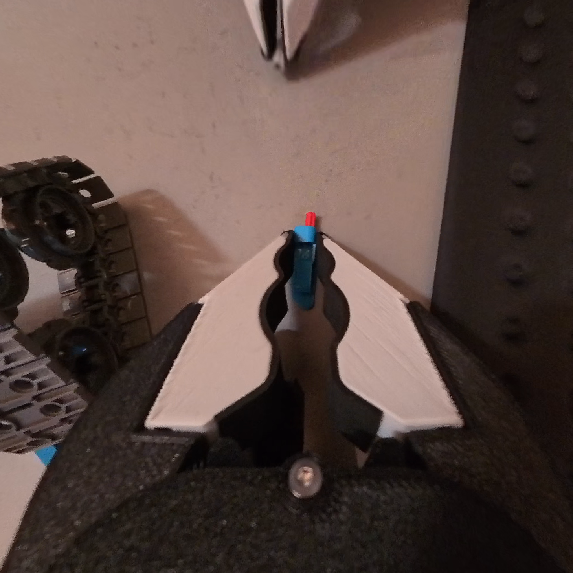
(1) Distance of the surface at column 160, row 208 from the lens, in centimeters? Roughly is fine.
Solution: Around 17 cm.
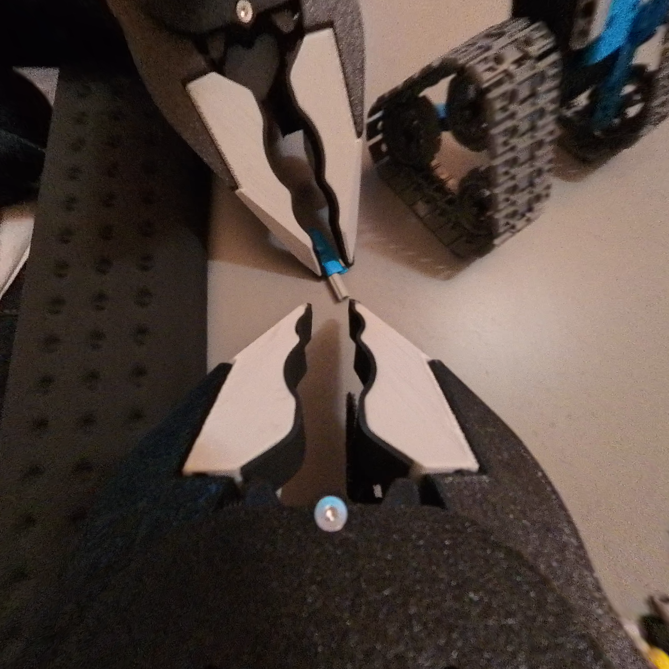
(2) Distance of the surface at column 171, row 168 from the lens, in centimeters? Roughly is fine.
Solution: Around 17 cm.
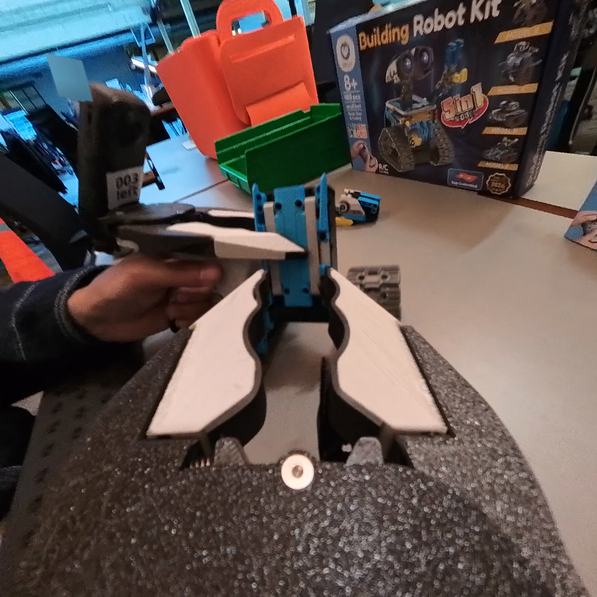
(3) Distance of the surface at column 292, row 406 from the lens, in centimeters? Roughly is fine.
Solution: Around 23 cm.
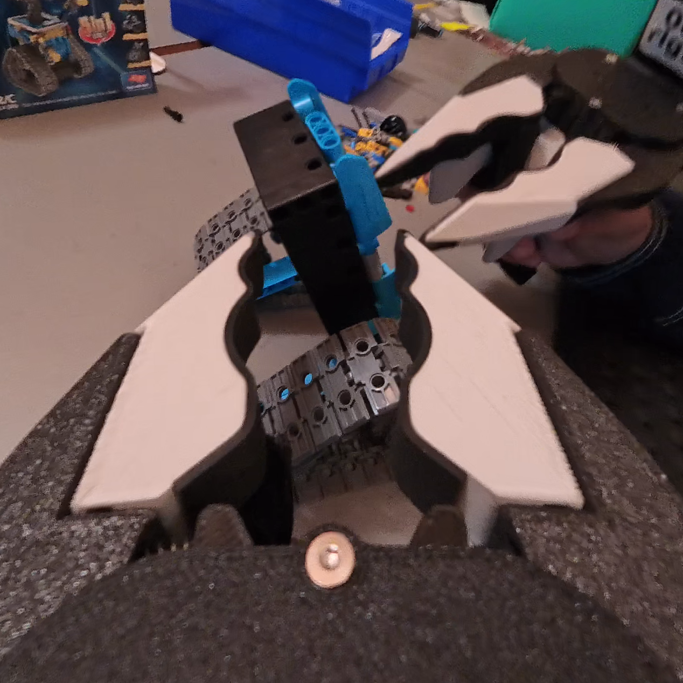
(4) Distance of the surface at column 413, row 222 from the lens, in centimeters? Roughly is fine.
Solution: Around 39 cm.
